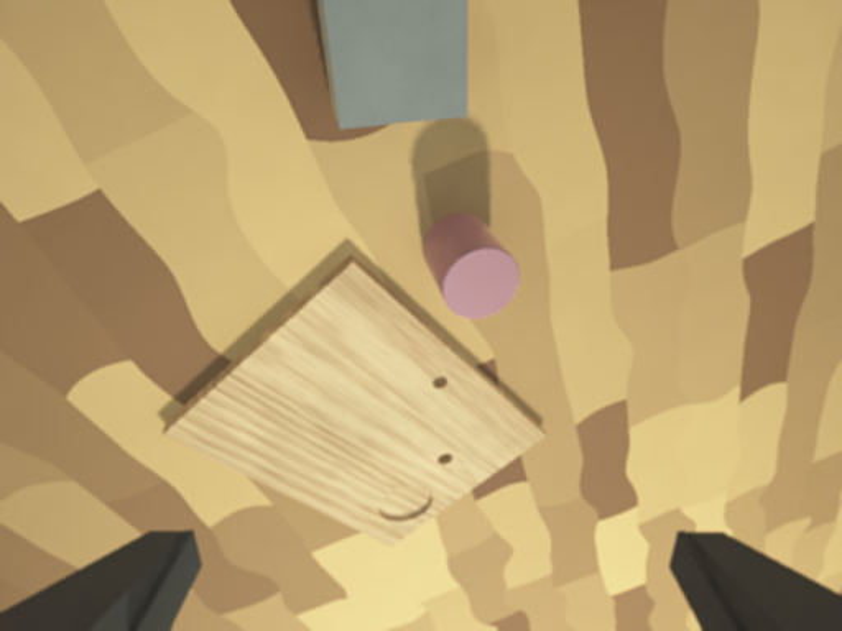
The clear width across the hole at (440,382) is 0.9 cm.
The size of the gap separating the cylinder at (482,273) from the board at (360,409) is 2.1 cm.
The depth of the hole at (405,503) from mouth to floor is 0.3 cm.
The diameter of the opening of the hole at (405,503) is 3.6 cm.
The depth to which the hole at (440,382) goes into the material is 0.4 cm.
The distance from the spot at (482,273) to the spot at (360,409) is 11.3 cm.
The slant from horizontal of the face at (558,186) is 0 deg.
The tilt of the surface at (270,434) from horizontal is 0 deg.
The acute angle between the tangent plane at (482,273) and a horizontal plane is 0 deg.
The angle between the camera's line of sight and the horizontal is 55 deg.
